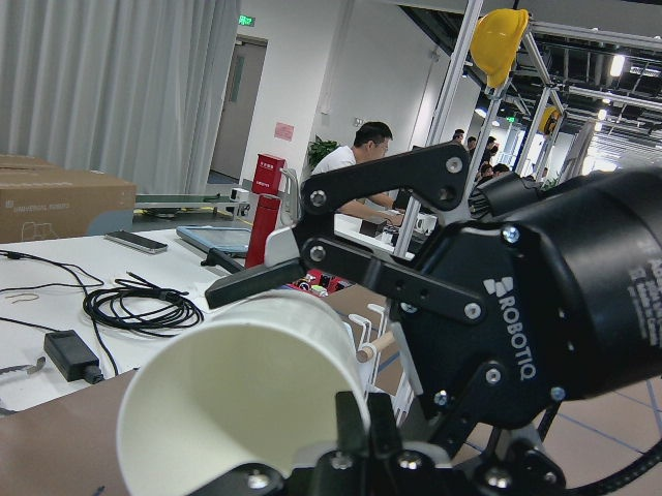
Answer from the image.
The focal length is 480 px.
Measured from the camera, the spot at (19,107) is 3049 millimeters away.
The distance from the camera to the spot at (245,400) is 204 millimeters.
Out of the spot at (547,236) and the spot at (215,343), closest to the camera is the spot at (547,236).
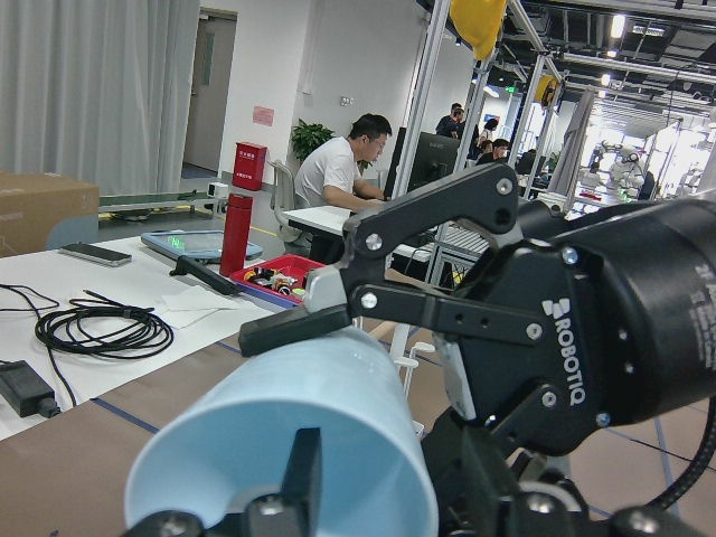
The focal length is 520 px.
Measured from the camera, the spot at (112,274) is 1226 millimeters away.
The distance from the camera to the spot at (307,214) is 2284 millimeters.
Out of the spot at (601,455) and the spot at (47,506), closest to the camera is the spot at (47,506).
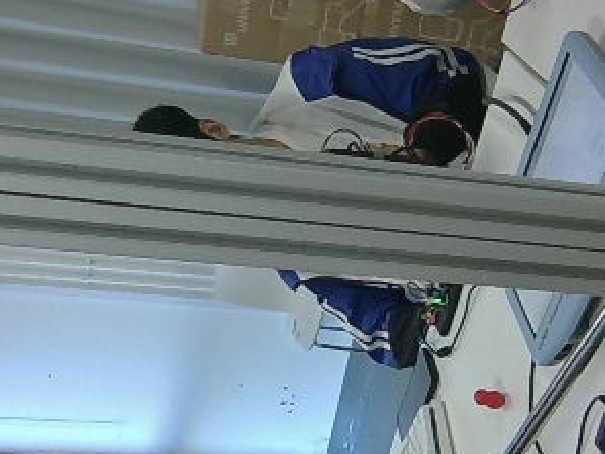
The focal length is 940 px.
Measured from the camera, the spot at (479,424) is 1188 millimeters away.
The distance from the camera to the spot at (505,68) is 1218 millimeters.
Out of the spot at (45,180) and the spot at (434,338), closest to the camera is the spot at (45,180).
